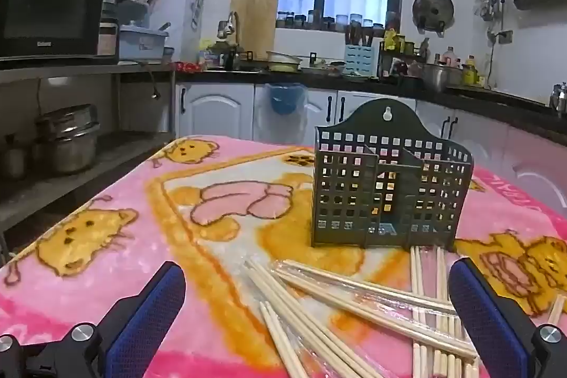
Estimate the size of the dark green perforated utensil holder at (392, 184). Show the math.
True size ≈ 17.4 cm
Edges: (390, 246), (396, 100)
Size in pixels = √((396 − 390)² + (246 − 100)²) = 146 px
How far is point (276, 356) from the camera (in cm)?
19.7
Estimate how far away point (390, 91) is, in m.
1.553
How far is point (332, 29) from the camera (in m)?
2.007
